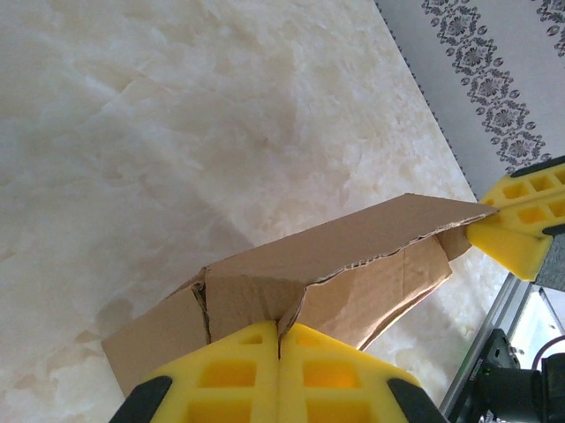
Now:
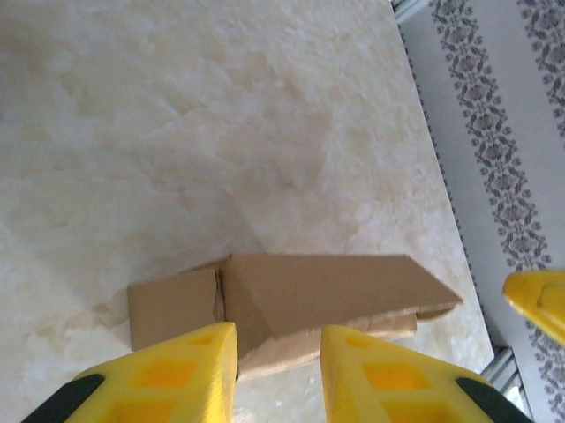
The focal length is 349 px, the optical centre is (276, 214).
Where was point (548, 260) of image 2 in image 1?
[548, 158]
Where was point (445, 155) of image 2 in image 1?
[421, 73]
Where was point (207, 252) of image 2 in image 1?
[191, 241]
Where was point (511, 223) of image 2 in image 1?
[504, 129]
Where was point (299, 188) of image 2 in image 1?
[276, 144]
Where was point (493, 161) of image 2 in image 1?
[473, 68]
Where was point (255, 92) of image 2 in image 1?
[200, 47]
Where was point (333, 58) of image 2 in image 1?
out of view
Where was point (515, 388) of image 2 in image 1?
[535, 292]
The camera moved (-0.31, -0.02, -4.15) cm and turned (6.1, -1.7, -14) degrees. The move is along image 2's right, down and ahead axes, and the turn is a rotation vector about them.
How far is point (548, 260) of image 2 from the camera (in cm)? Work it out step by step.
Match in image 1: (548, 158)
Lens distortion: small
With the camera's turn undone = (548, 158) rotated by (-6.1, 1.7, 14) degrees = (566, 264)
Shift in x = 566 - 548 = 18 px
Pixels from centre = 566 - 276 = 290 px
Depth = (focal length * move right - pixels from centre * move ahead) / shift = (349 * (-0.31) - 290 * (-4.15)) / 18 = (-108.19 - (-1203.5)) / 18 = 1095.31 / 18 = 60.9 cm
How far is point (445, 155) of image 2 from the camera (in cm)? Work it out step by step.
Match in image 1: (421, 73)
Lens distortion: small
With the camera's turn undone = (421, 73) rotated by (-6.1, 1.7, 14) degrees = (454, 152)
Shift in x = 454 - 445 = 9 px, too small to triangulate
Depth ~ 71.3 cm
